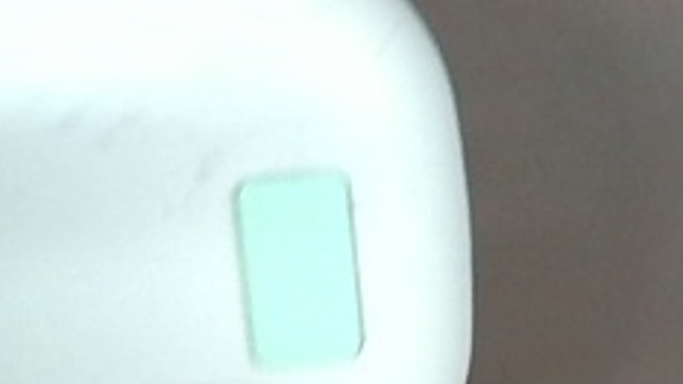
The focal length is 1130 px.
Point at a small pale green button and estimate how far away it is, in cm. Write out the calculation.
Position in the image: (288, 215)
Edges: (289, 173), (309, 366)
Apparent span = sqrt((309 - 289)^2 + (366 - 173)^2) = 194 px
Actual span: about 4.5 cm
Depth = focal length * actual span / apparent span = 1130 * 4.5 / 194 = 26.2 cm
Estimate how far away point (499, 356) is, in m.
0.45
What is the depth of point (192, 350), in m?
0.25
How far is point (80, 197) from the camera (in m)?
0.24
